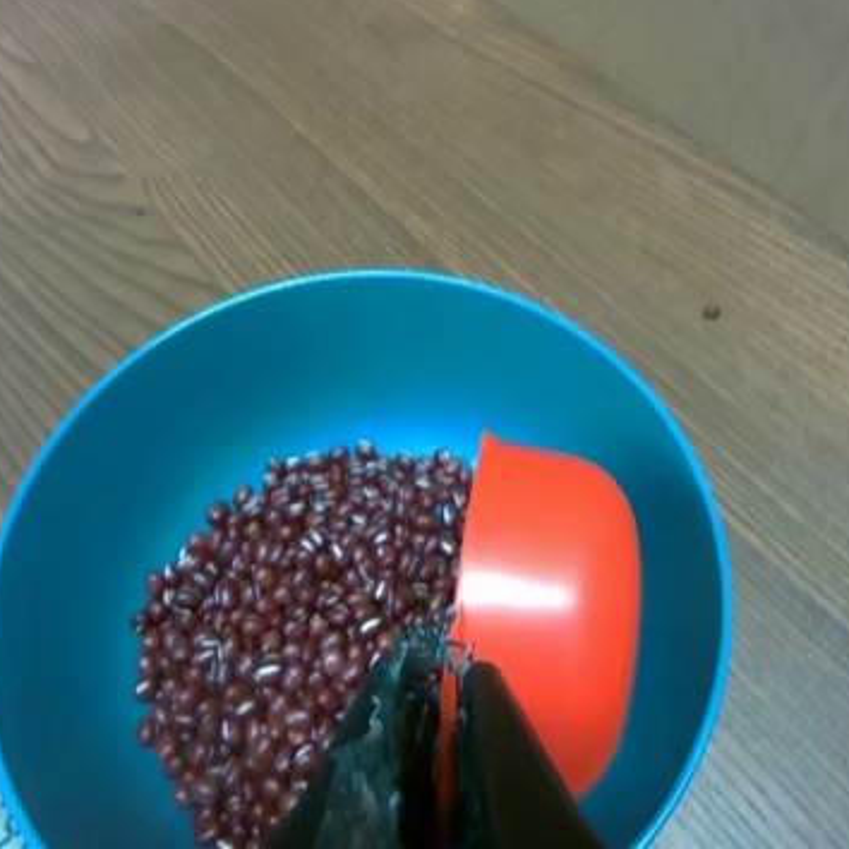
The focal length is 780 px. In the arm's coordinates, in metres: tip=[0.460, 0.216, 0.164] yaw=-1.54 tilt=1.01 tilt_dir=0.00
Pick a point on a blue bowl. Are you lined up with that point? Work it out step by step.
Blue bowl: at (396, 358)
Where the gripper would land if lowered straight down: (429, 829)
Offset right in the image ~ -0.014 m
Offset up in the image ~ 0.122 m
Image right, in the arm's axes = (cos(yaw), sin(yaw)) = (cos(-1.54), sin(-1.54)) = (0.031, -1.000)
Image up, in the arm's axes = (-sin(yaw), cos(yaw)) = (1.000, 0.031)
Move = offset right * image right + offset up * image up = -0.014 * (0.031, -1.000) + 0.122 * (1.000, 0.031) = (0.122, 0.018) m
New position = tip + move = (0.460, 0.216) + (0.122, 0.018) = (0.582, 0.234) m
Length of the move = sqrt(0.122**2 + 0.018**2) = 0.123 m
Lined up (within 0.02 m)? 0.123 >= 0.02, so no
